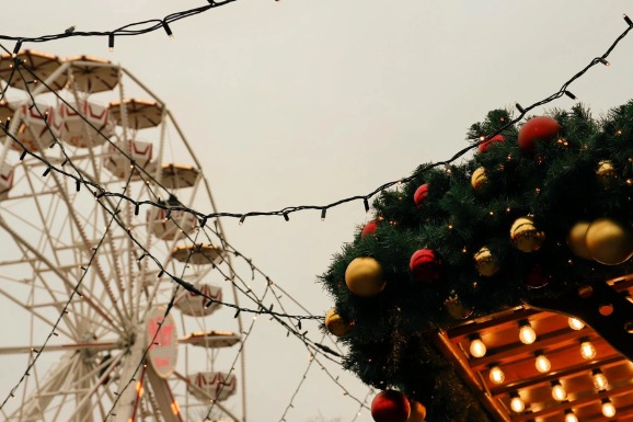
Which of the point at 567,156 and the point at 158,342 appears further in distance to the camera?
the point at 158,342

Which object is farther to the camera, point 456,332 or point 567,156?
point 456,332

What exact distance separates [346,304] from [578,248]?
1.18 meters

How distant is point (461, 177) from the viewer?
4.32 m

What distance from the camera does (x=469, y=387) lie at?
5.17 metres

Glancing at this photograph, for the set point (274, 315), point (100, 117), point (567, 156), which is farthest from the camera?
point (100, 117)

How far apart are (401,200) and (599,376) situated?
1.66 meters

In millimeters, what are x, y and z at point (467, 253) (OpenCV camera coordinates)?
(626, 178, 3901)

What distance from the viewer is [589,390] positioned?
18.7ft

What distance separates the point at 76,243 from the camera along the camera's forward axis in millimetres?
19522

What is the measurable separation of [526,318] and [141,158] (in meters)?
17.9

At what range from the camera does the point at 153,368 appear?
57.0 feet

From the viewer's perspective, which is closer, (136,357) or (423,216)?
(423,216)

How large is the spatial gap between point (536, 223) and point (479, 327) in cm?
108

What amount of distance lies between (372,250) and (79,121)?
56.0ft

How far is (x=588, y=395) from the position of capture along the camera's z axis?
227 inches

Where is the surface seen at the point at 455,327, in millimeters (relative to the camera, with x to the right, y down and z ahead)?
(678, 568, 4582)

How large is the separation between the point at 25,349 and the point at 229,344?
887cm

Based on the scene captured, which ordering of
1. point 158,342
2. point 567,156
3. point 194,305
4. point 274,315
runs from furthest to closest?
point 194,305
point 158,342
point 274,315
point 567,156

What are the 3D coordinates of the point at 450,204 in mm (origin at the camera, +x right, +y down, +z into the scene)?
(570, -28, 3983)

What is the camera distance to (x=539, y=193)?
12.3 ft

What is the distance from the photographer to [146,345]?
1757cm

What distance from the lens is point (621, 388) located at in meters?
5.70
